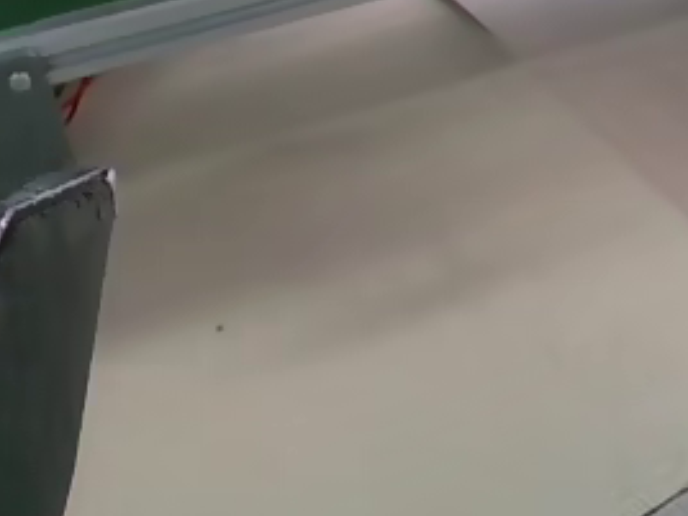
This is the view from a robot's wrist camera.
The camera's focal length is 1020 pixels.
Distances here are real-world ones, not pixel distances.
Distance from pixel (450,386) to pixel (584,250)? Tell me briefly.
0.074 m or so.
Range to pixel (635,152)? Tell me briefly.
It's 0.376 m away.
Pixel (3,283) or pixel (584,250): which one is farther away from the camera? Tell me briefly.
Pixel (584,250) is the more distant one.
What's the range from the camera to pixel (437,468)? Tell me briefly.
Depth: 0.283 m.
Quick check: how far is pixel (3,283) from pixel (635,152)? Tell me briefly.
0.334 m
